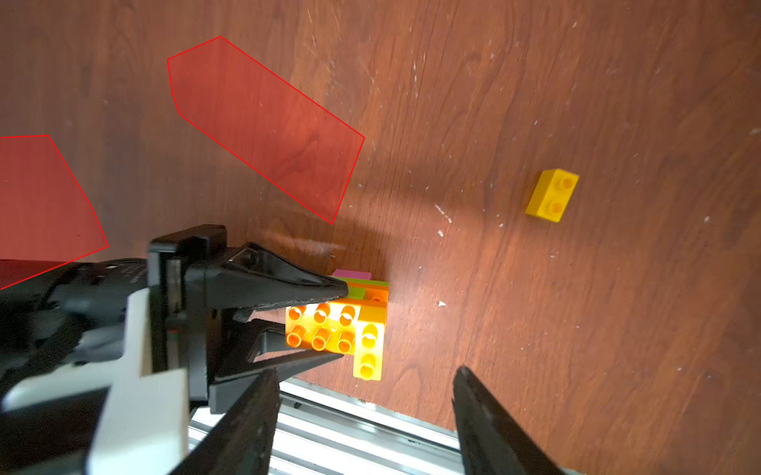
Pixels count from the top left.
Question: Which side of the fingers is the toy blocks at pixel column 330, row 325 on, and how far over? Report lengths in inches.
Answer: 1.0in left

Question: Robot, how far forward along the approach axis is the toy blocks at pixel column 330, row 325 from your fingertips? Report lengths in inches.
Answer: around 2.4in

